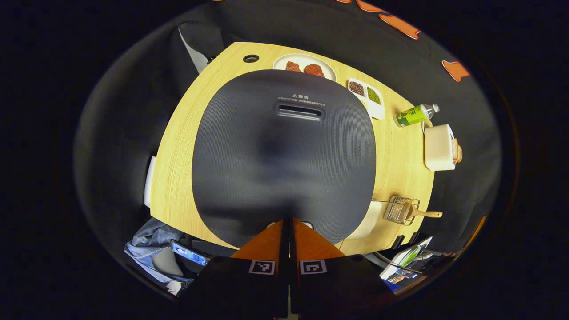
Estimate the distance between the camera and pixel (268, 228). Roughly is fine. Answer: 12 centimetres.
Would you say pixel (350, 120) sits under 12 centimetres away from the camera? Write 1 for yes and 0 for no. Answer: 0
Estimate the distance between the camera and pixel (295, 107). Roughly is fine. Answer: 14 centimetres.
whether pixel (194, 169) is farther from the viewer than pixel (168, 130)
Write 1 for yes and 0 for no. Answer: 0
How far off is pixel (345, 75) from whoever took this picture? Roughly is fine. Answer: 38 centimetres.
